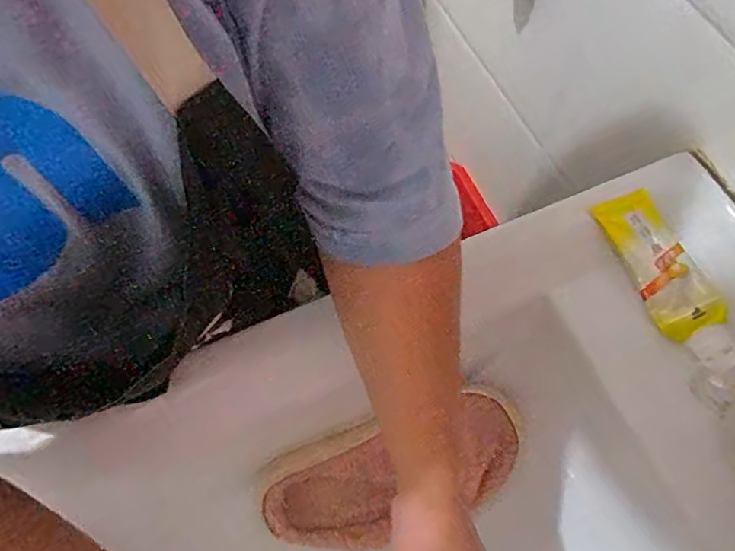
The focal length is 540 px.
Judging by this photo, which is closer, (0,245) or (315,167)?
(0,245)

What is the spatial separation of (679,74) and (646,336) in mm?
237

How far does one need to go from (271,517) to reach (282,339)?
0.147 meters

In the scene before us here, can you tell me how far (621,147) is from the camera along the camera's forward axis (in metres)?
0.596

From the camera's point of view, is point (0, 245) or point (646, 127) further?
point (646, 127)

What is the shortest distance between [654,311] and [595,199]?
0.103 m

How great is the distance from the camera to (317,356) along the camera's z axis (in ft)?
1.560

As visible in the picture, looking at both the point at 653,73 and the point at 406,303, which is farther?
the point at 653,73

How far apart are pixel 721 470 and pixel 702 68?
317 mm

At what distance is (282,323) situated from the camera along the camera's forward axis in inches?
18.59

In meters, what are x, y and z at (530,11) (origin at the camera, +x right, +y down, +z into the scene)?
(0.191, -0.309, 0.628)

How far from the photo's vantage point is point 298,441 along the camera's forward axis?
0.473 metres

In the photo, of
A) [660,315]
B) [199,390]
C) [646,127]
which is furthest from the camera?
[646,127]

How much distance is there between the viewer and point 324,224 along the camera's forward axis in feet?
0.942

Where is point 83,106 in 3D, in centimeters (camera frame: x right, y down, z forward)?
(-9.8, -5.8, 19.5)

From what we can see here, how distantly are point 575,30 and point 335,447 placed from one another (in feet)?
1.636

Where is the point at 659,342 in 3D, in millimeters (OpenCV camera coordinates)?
(227, 52, 411)

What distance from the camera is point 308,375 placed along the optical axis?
18.78 inches

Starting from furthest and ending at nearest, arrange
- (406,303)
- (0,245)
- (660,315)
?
(660,315) → (406,303) → (0,245)

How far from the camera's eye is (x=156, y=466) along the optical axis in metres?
0.447

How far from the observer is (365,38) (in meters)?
0.229

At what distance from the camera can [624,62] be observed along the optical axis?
533mm

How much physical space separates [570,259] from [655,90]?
0.676ft
